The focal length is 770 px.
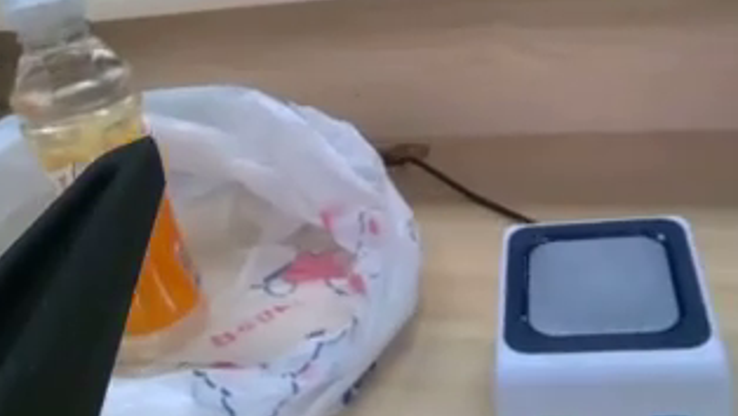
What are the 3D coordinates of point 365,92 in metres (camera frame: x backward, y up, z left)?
(-0.706, 0.105, 0.001)

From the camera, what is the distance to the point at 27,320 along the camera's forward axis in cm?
9.3

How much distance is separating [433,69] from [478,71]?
4.0 centimetres

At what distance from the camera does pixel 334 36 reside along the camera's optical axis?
0.69m

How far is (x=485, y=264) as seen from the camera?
497mm

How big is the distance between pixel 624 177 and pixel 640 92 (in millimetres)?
90

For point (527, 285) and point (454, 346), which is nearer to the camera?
point (527, 285)

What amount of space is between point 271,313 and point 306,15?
0.30 meters

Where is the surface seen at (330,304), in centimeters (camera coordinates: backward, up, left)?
(-49.1, -6.1, 2.3)

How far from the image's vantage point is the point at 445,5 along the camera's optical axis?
2.092 feet

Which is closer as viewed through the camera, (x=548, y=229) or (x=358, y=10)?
(x=548, y=229)

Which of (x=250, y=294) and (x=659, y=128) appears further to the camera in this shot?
(x=659, y=128)

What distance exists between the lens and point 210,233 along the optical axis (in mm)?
557

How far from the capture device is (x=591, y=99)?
633 mm

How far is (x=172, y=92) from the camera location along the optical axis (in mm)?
539

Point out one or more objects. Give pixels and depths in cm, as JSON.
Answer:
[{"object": "scanner", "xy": [602, 344], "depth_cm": 32.0}, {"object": "shopping bag", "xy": [250, 320], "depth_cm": 49.0}]

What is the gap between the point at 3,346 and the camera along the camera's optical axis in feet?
0.30

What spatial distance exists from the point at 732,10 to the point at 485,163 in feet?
0.72
